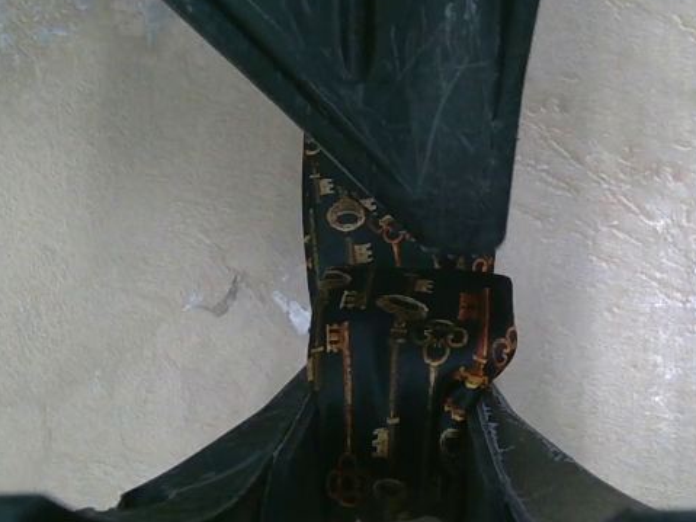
- Please identify which of the point at x=391, y=516 and the point at x=526, y=249 is nearest the camera.
[1] the point at x=526, y=249
[2] the point at x=391, y=516
- [2]
- Which is nearer in depth, the point at x=58, y=70 or the point at x=532, y=508?
[1] the point at x=532, y=508
[2] the point at x=58, y=70
- [1]
- How far is the point at x=329, y=322 from where the picture was taken?
[1] 4.7 inches
[2] 7.8 inches
- [1]
- If you stretched a string from the point at x=58, y=70 straight to the point at x=532, y=508, how long would it be?
[1] 22.9 inches
[2] 9.9 inches
[3] 15.1 inches
[4] 6.5 inches
- [4]
- Where along the depth axis is the point at x=596, y=76, counting from the camera?
[1] 6.3 inches
[2] 1.7 inches
[3] 3.3 inches
[4] 12.1 inches
- [1]
- Depth reading at the point at x=635, y=275?
[1] 3.8 inches
[2] 5.9 inches
[3] 14.8 inches
[4] 9.4 inches
- [2]
